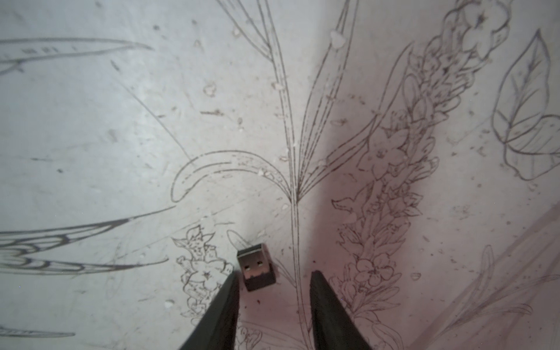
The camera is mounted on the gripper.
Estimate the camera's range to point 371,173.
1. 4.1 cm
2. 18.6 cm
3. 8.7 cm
3.
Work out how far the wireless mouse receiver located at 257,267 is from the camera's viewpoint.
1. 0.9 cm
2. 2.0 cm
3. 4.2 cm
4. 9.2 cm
4.
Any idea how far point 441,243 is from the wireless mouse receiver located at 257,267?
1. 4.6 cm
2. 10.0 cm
2.
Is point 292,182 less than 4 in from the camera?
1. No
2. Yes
2.
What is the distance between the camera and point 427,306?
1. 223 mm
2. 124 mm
2.
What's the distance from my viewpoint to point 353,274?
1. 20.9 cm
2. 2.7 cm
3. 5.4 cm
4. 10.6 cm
4.
